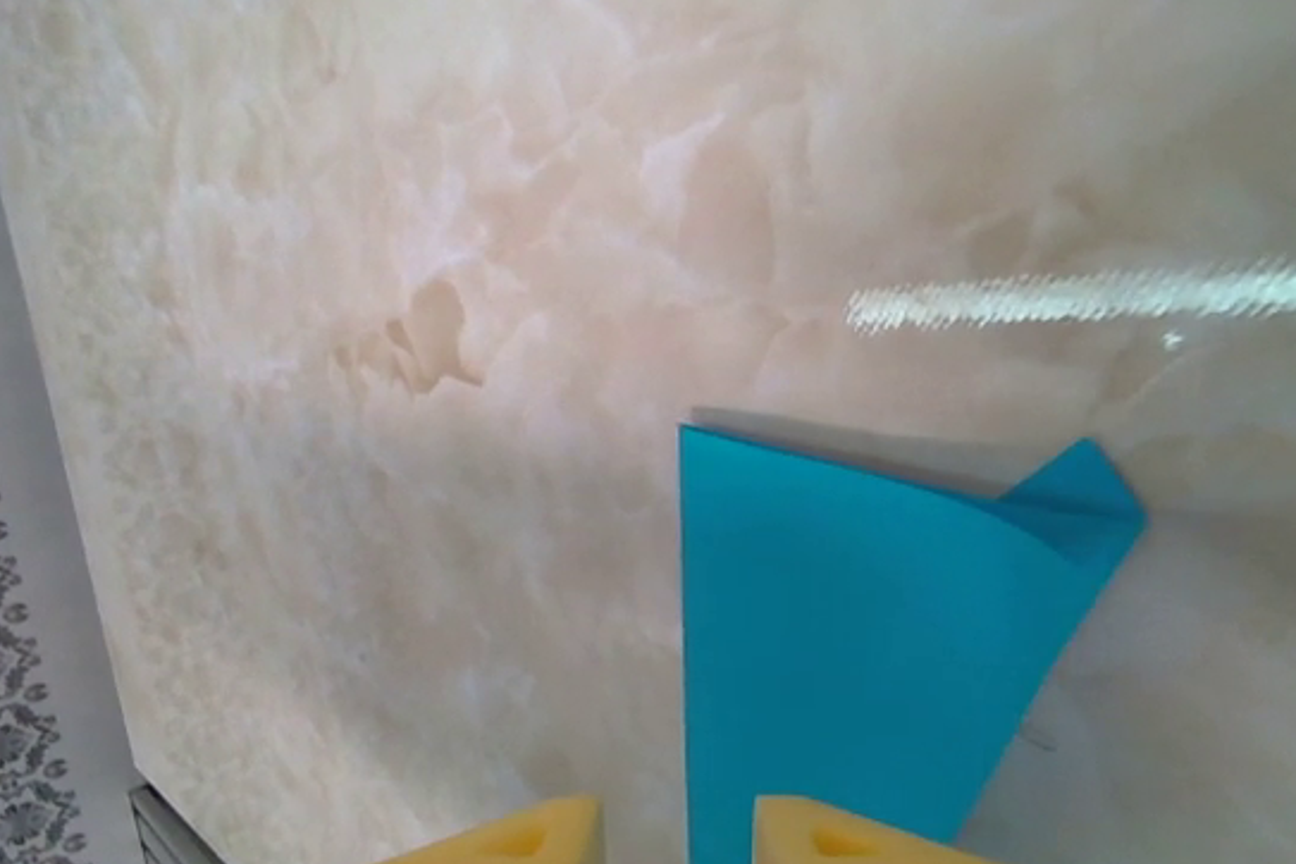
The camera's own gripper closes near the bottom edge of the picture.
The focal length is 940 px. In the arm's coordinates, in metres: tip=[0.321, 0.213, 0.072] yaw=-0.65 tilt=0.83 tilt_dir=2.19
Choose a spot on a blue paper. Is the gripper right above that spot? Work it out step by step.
Blue paper: at (879, 624)
Spot straight below the gripper: (986, 664)
Gap right in the picture ≈ -0.018 m
Gap up in the picture ≈ 0.001 m
Picture right, in the arm's axes = (cos(yaw), sin(yaw)) = (cos(-0.65), sin(-0.65)) = (0.796, -0.605)
Picture up, in the arm's axes = (-sin(yaw), cos(yaw)) = (0.605, 0.796)
Move = gap right * picture right + gap up * picture up = -0.018 * (0.796, -0.605) + 0.001 * (0.605, 0.796) = (-0.014, 0.012) m
Target = tip + move = (0.321, 0.213) + (-0.014, 0.012) = (0.307, 0.225) m
Length of the move = sqrt((-0.014)^2 + 0.012^2) = 0.018 m
Lined up (within 0.02 m)? 0.018 < 0.02, so yes
